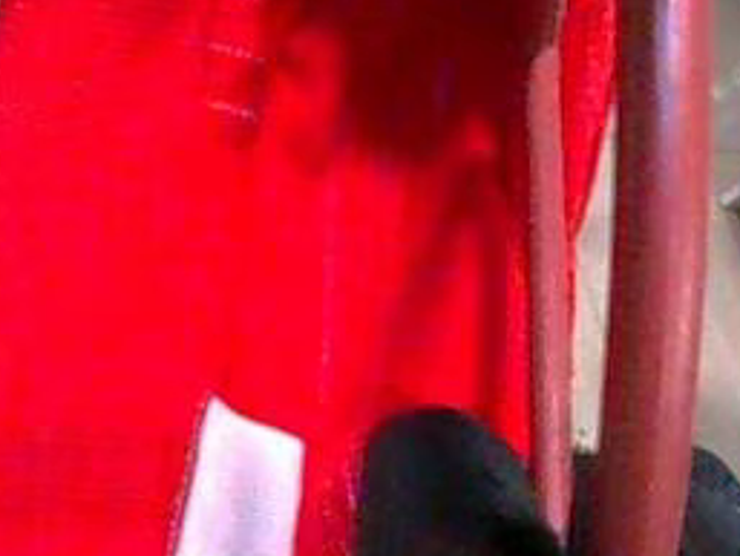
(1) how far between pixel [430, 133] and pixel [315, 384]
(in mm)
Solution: Approximately 37 millimetres.
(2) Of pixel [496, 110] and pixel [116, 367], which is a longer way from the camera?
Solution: Pixel [496, 110].
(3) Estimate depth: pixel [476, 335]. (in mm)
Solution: Approximately 147 millimetres.
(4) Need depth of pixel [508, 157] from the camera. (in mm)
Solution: Approximately 152 millimetres.
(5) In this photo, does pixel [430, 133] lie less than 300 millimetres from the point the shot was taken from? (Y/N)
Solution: Y.
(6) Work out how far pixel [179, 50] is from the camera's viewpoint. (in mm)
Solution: Approximately 135 millimetres.
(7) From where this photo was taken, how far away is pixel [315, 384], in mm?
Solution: Approximately 138 millimetres.
